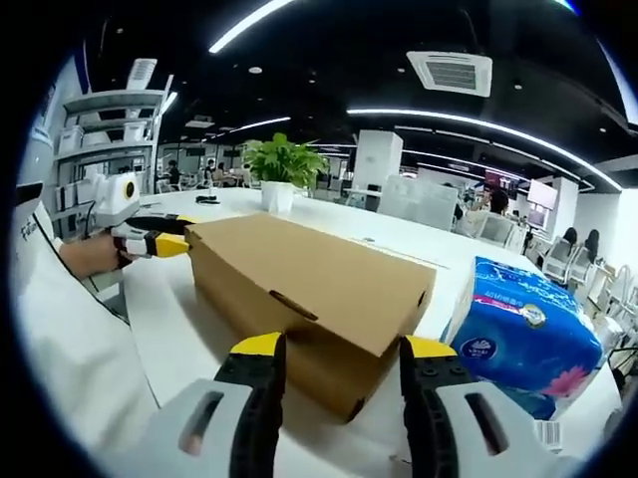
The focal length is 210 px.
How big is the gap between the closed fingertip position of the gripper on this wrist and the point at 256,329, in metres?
0.081

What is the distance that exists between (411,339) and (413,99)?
391.5cm

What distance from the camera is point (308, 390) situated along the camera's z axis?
0.136m

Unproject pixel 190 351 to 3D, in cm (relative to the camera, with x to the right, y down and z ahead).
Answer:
(-14.9, 11.1, 15.6)

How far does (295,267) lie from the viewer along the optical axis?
0.159 metres

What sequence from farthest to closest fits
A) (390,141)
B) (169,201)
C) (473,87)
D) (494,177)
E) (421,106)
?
(390,141), (421,106), (494,177), (473,87), (169,201)

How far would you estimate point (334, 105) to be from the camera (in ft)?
12.006

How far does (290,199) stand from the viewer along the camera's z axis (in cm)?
89.7

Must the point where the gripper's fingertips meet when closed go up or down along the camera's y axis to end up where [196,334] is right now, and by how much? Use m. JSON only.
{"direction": "down", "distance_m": 0.047}

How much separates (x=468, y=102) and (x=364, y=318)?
3775mm

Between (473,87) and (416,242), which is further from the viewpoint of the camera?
(473,87)

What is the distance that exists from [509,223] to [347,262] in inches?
99.78

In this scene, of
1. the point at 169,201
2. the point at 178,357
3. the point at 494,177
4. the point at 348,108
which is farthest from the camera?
the point at 348,108

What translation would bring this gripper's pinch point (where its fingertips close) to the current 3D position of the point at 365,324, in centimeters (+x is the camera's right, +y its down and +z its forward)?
(0.4, -1.1, -2.1)

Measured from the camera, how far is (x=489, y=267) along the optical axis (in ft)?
0.455

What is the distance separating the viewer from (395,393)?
15.2 cm

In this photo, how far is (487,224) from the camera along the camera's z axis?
1.941m

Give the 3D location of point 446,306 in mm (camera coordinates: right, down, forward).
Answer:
(187, 108, 312)

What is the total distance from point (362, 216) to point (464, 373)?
971 mm

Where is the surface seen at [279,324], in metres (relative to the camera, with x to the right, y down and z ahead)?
(-0.037, 0.053, 0.127)

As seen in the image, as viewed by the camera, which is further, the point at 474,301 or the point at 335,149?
the point at 335,149

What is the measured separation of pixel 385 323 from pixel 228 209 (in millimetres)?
873

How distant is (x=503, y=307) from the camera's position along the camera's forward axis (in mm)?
91

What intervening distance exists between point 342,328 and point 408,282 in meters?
0.077

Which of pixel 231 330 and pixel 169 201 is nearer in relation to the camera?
pixel 231 330

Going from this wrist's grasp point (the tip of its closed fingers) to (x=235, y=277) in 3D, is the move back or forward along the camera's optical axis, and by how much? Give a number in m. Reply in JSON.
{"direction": "forward", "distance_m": 0.027}

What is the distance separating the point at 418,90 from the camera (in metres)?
2.462
